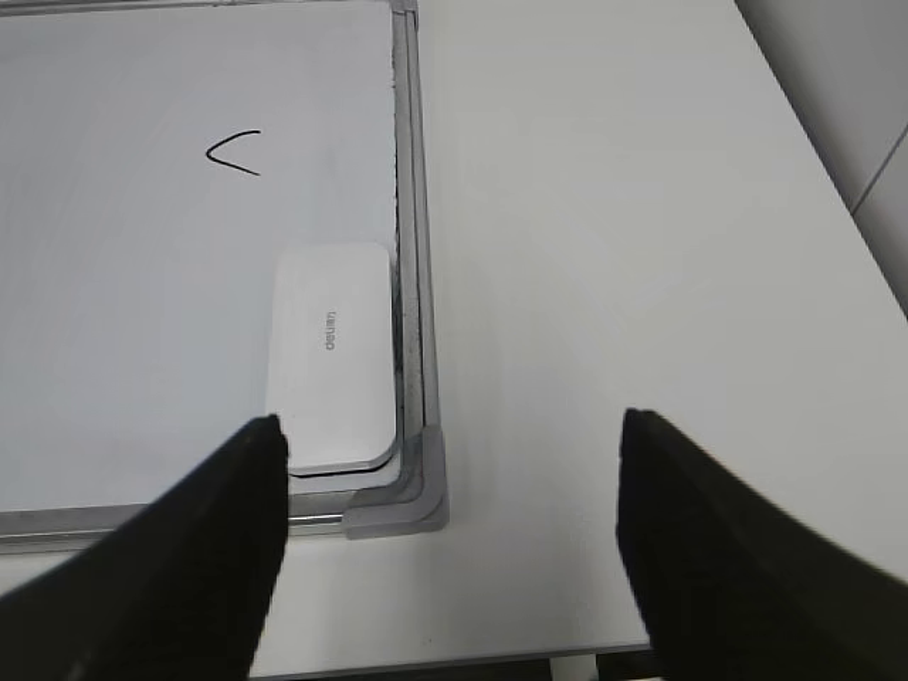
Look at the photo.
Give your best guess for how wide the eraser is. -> about 64mm
